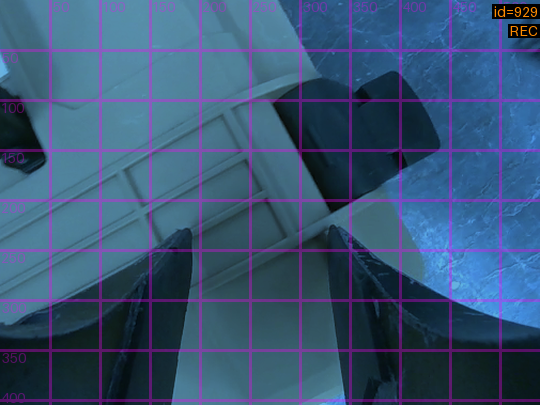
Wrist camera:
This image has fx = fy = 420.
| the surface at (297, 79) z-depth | 7 inches |
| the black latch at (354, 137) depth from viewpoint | 7 inches |
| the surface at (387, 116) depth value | 8 inches |
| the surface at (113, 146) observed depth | 6 inches |
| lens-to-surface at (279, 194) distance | 6 inches |
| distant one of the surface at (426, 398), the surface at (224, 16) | the surface at (224, 16) |
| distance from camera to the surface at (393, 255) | 7 inches |
